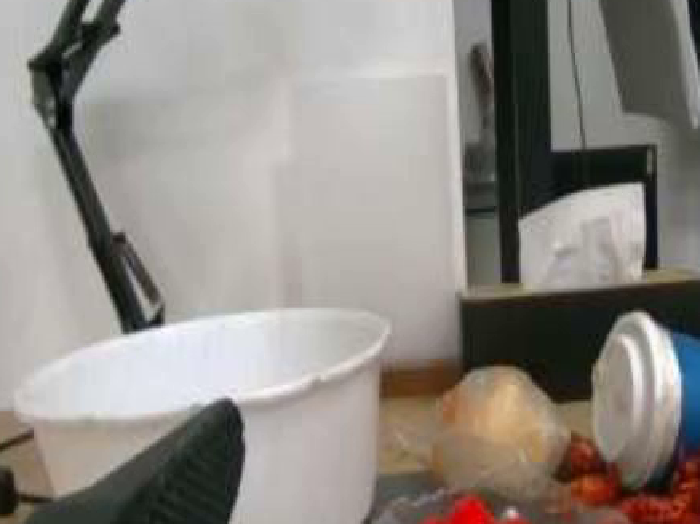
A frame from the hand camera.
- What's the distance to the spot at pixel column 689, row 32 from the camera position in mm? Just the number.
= 1170
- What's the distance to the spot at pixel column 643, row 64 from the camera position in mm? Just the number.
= 1375
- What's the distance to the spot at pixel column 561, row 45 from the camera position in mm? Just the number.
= 2630
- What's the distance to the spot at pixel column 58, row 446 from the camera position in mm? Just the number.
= 443
